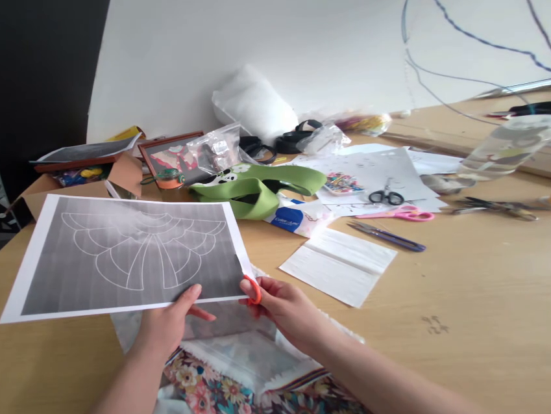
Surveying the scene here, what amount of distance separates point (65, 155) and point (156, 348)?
0.684 m

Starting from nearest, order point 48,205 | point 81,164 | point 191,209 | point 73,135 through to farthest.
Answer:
point 48,205
point 191,209
point 81,164
point 73,135

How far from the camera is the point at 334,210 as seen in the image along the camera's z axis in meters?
0.586

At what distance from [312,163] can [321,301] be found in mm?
603

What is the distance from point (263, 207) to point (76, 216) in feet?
1.132

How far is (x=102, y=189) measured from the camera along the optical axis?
1.092ft

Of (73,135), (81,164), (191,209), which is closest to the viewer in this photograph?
(191,209)

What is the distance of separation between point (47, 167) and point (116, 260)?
0.465 meters

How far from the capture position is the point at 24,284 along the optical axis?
0.123 m

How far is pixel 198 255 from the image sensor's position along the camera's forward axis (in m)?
0.298

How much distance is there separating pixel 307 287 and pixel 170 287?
0.229m

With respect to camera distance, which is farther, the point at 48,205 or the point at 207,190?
the point at 207,190

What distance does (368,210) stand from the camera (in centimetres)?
59.5

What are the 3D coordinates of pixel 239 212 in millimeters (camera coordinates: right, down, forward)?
(-74, 17, 449)

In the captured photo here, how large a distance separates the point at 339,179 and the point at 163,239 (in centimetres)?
54.5

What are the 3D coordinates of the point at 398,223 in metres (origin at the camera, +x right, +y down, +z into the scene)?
(0.233, 0.047, 0.565)

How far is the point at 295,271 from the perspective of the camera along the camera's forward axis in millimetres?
407

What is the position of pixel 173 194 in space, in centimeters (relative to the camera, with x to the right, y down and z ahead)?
(-25.4, -4.6, 48.4)

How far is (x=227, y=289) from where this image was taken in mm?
277

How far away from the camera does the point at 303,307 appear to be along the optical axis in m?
0.267

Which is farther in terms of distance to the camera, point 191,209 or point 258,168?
point 258,168

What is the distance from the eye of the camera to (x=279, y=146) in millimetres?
923

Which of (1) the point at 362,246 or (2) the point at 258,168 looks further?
(2) the point at 258,168
